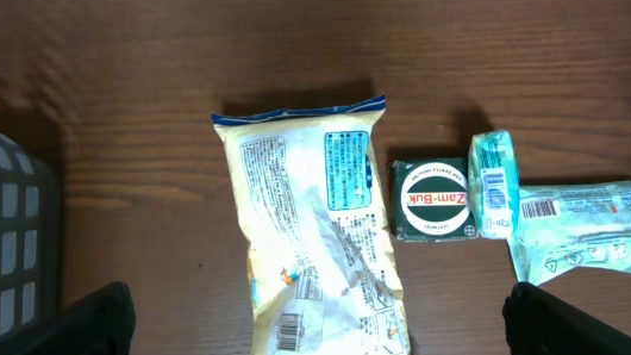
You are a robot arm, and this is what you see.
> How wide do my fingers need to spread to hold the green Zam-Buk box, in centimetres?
6 centimeters
